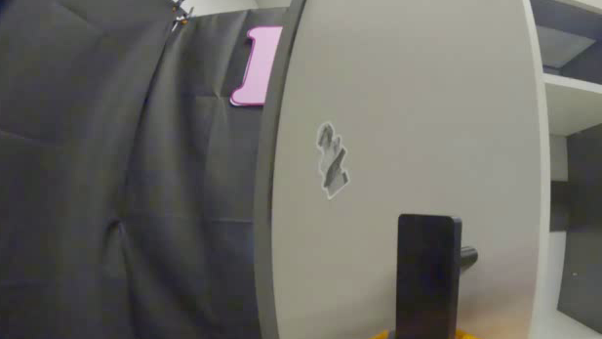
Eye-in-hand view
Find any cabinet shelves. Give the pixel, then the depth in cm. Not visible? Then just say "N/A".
[585, 100], 29.2 centimeters

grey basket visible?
nope

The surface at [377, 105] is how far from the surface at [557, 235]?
57.3 centimeters

